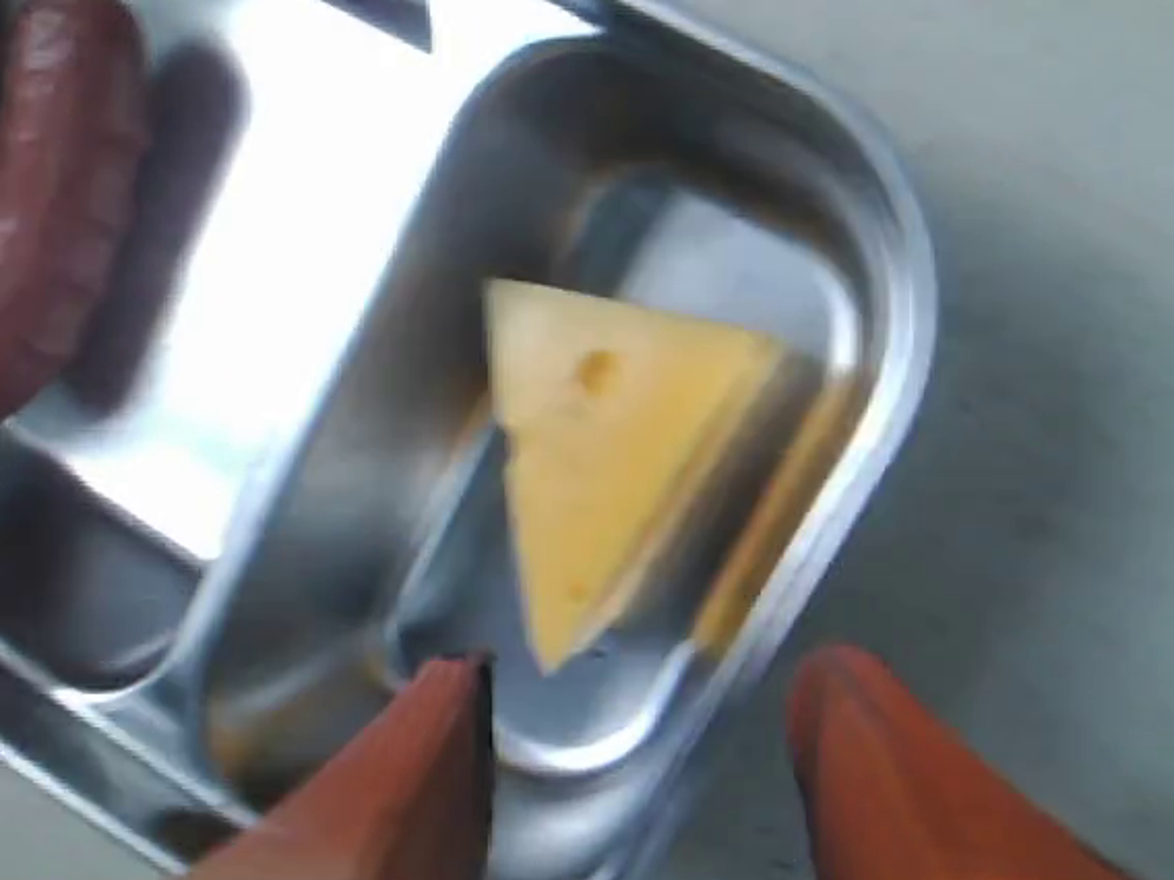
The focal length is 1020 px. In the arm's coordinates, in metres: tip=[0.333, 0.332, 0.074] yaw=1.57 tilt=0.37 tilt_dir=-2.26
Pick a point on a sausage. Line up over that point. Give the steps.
Sausage: at (75, 73)
Spot straight below the gripper: (685, 681)
Gap right in the image ≈ -0.143 m
Gap up in the image ≈ 0.095 m
Image right, in the arm's axes = (cos(yaw), sin(yaw)) = (cos(1.57), sin(1.57)) = (0.001, 1.000)
Image up, in the arm's axes = (-sin(yaw), cos(yaw)) = (-1.000, 0.001)
Move = gap right * image right + gap up * image up = -0.143 * (0.001, 1.000) + 0.095 * (-1.000, 0.001) = (-0.095, -0.143) m
Target = tip + move = (0.333, 0.332) + (-0.095, -0.143) = (0.238, 0.189) m
Distance to move = sqrt((-0.095)^2 + (-0.143)^2) = 0.172 m
Lined up to begin with (within 0.02 m)? 0.172 >= 0.02, so no
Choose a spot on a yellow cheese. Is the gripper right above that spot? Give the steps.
Yellow cheese: at (623, 401)
Spot straight below the gripper: (685, 681)
Gap right in the image ≈ -0.024 m
Gap up in the image ≈ 0.033 m
Image right, in the arm's axes = (cos(yaw), sin(yaw)) = (cos(1.57), sin(1.57)) = (0.001, 1.000)
Image up, in the arm's axes = (-sin(yaw), cos(yaw)) = (-1.000, 0.001)
Move = gap right * image right + gap up * image up = -0.024 * (0.001, 1.000) + 0.033 * (-1.000, 0.001) = (-0.033, -0.024) m
Target = tip + move = (0.333, 0.332) + (-0.033, -0.024) = (0.300, 0.308) m
Distance to move = sqrt((-0.033)^2 + (-0.024)^2) = 0.041 m
Lined up (within 0.02 m)? 0.041 >= 0.02, so no
